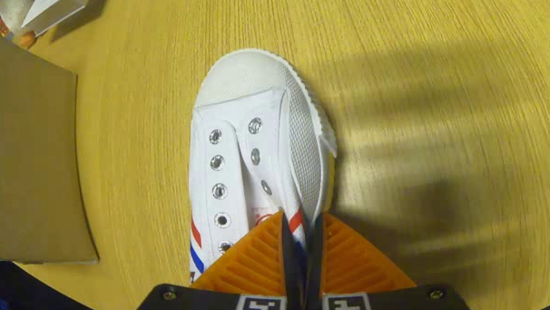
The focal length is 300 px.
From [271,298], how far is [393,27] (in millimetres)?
217

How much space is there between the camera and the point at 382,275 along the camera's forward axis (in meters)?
0.09

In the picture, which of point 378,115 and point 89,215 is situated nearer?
point 378,115

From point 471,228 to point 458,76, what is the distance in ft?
0.41

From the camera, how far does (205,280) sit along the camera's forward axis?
0.10 meters

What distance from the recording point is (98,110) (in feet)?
0.99

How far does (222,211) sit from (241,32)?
0.18 meters

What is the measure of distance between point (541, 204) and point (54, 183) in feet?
1.42

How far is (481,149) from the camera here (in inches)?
6.60

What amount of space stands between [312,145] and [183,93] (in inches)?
6.28

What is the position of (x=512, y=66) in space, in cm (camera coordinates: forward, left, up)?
(15.9, -17.5, 6.6)

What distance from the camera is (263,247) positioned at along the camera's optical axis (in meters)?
0.12

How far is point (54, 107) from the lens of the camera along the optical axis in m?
0.28

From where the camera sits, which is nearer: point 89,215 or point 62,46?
point 89,215

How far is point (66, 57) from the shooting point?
35.6 cm

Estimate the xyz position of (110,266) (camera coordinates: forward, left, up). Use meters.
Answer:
(0.272, 0.182, -0.150)

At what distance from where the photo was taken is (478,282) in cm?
15.8

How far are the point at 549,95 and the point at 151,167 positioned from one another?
0.34 m

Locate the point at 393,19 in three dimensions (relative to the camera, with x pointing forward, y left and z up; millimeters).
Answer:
(196, -92, 118)

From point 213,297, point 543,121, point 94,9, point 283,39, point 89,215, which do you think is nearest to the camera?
point 213,297

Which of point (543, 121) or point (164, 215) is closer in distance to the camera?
point (543, 121)

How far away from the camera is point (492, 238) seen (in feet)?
0.52

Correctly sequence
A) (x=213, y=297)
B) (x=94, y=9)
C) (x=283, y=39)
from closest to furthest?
(x=213, y=297)
(x=283, y=39)
(x=94, y=9)
